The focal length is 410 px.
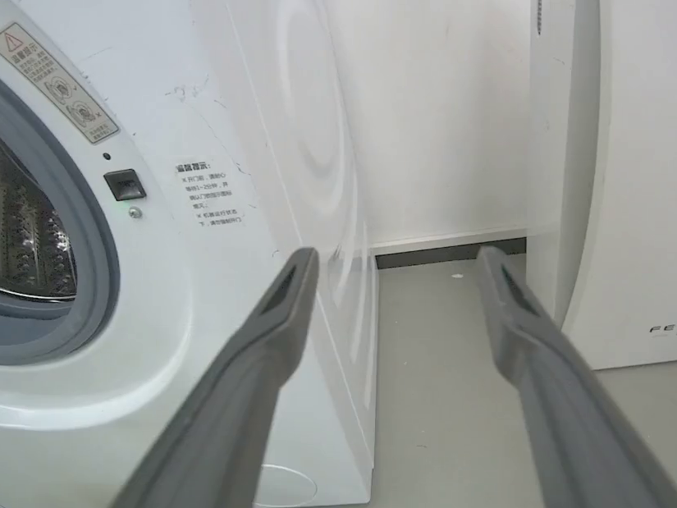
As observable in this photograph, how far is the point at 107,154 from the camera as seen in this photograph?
0.964 feet

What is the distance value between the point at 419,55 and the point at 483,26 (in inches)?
4.62

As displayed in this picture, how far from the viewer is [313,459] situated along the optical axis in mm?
462

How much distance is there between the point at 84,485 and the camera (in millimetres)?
551

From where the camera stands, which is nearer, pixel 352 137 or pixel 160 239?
pixel 160 239

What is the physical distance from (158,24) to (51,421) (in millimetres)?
449

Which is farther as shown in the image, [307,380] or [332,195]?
[332,195]

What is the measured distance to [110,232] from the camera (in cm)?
33.7

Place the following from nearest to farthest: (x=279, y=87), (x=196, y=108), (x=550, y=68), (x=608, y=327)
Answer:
(x=196, y=108)
(x=279, y=87)
(x=550, y=68)
(x=608, y=327)

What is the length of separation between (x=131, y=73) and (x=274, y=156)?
109 mm

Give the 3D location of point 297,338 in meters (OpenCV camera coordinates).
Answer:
(-0.009, 0.018, 0.089)

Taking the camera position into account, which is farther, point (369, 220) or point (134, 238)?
point (369, 220)

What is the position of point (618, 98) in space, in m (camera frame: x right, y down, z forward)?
(0.265, -0.148, 0.344)

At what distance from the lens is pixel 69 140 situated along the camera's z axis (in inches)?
11.48

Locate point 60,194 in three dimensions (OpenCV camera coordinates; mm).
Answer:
(-200, -43, 312)

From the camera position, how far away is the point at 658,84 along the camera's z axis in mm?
331

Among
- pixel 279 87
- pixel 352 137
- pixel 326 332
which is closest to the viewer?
pixel 279 87

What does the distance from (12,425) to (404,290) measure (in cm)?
64.1

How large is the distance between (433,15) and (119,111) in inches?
23.01

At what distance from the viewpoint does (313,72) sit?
0.499 m

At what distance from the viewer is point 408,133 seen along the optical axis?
2.501 ft

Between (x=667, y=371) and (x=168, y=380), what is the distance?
0.687 meters

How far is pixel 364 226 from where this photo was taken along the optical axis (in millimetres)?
785
